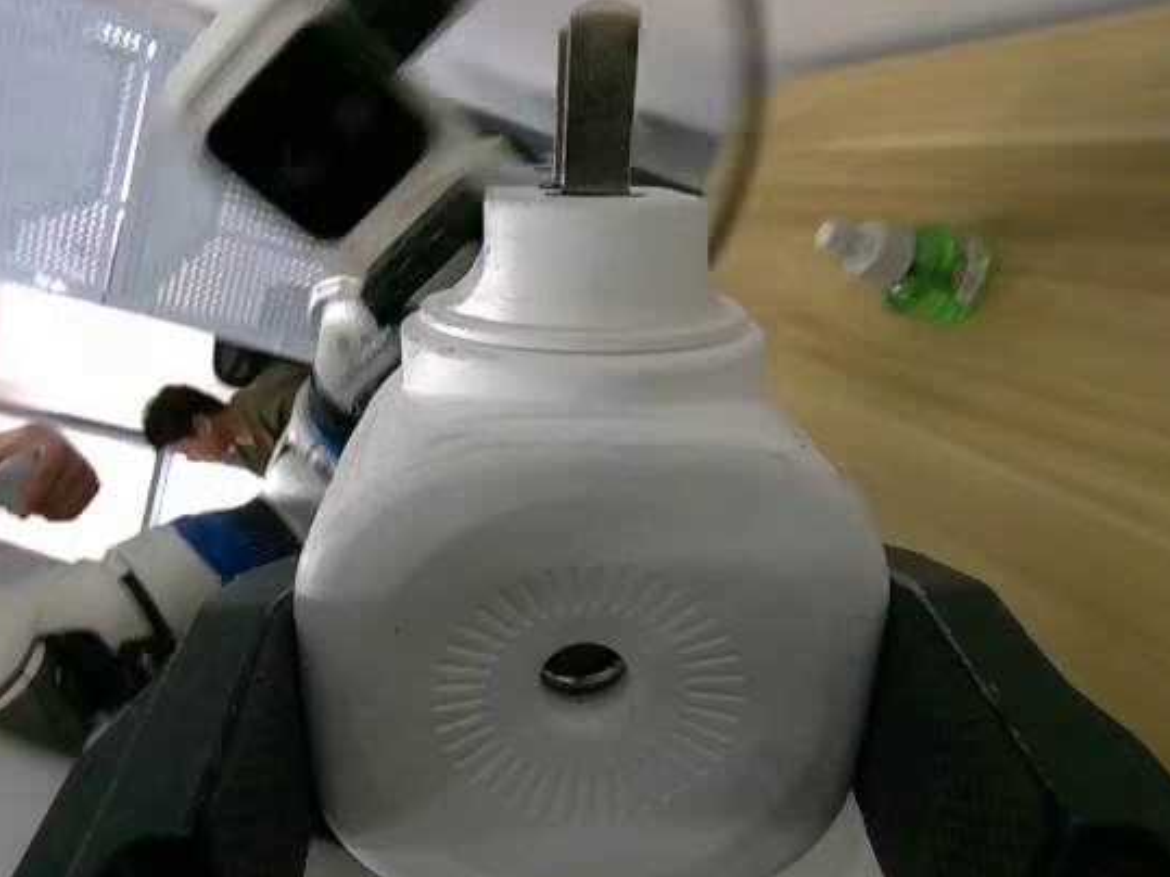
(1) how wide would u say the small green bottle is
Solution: approximately 3.8 cm
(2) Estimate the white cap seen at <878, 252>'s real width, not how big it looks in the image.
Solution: approximately 2.5 cm
